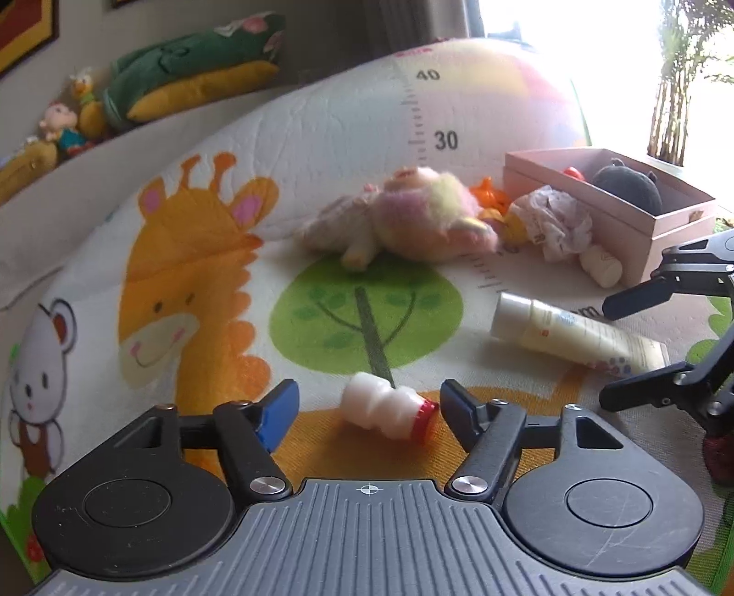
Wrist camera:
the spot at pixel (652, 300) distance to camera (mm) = 171
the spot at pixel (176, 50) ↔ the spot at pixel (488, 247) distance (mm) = 923
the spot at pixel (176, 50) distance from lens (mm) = 604
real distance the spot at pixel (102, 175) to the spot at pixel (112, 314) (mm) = 666
